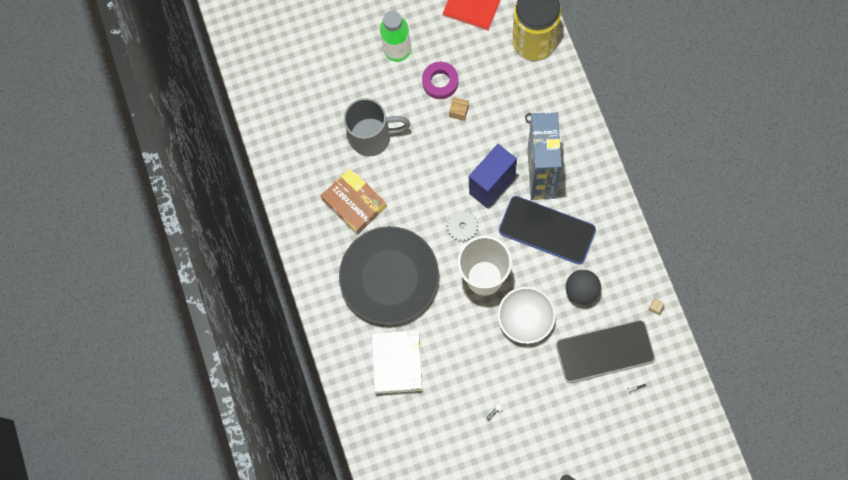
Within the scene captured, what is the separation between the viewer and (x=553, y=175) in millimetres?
1831

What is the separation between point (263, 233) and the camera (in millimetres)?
2662

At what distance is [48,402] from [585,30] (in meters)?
1.461

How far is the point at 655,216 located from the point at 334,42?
0.930 m

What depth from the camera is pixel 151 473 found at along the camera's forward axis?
2.541 meters

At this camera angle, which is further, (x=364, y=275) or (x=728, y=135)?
(x=728, y=135)

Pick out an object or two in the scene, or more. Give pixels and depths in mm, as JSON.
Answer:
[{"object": "block", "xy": [459, 109], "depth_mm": 1975}]

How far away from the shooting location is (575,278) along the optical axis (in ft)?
6.135

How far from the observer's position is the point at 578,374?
187.6 centimetres

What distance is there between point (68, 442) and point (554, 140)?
1.362m

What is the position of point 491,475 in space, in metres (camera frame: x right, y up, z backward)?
(0.105, -0.366, -1.851)

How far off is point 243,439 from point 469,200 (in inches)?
24.48

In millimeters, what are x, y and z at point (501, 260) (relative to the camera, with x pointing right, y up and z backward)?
(122, -32, -1880)

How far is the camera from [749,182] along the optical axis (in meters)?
2.638

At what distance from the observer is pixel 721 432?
1851 millimetres

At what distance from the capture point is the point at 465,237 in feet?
6.351
